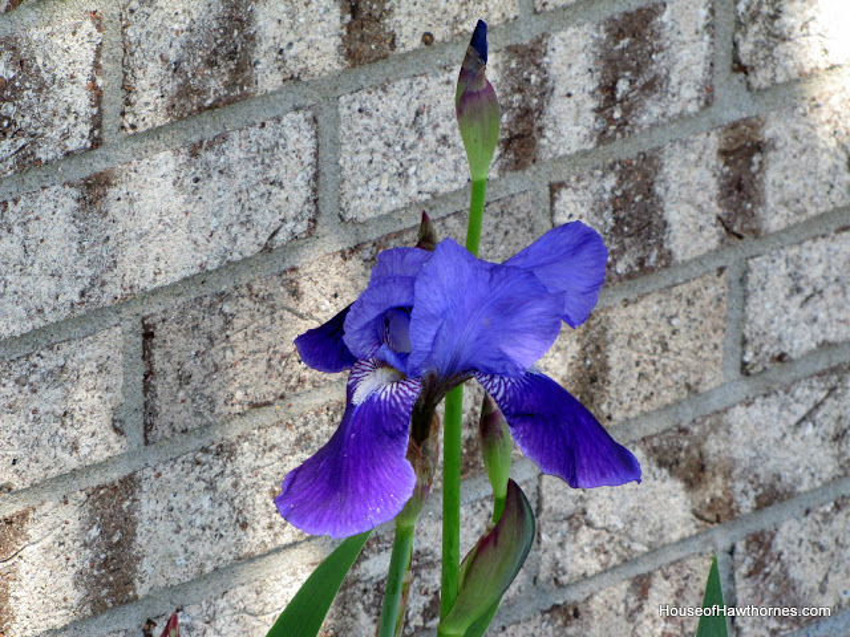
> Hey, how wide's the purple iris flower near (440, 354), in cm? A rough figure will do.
Close to 14 cm.
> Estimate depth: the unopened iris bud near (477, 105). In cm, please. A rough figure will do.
Maybe 49 cm.
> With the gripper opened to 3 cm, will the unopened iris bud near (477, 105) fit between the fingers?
Yes.
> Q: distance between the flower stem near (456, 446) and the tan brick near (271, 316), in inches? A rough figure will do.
It's about 8 in.
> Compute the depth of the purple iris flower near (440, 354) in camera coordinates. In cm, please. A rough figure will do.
49 cm, roughly.
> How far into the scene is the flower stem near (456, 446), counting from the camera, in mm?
Its depth is about 493 mm.
